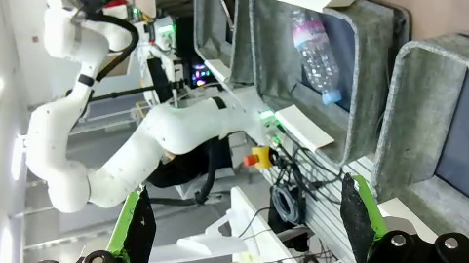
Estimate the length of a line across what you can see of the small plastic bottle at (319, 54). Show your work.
Physical span ≈ 5.3 cm
Endpoints: (302, 61), (331, 50)
Span in the image = √((331 - 302)² + (61 - 50)²) = 31 px
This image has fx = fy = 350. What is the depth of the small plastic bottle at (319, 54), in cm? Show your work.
Depth = focal length × physical span / span in the image = 350 × 5.3 / 31 = 59.8 cm
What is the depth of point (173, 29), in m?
1.946
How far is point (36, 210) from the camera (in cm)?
332.4
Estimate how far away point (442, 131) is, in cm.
39.5
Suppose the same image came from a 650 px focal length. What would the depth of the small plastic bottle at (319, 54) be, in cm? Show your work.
Depth = focal length × physical span / span in the image = 650 × 5.3 / 31 = 111.1 cm
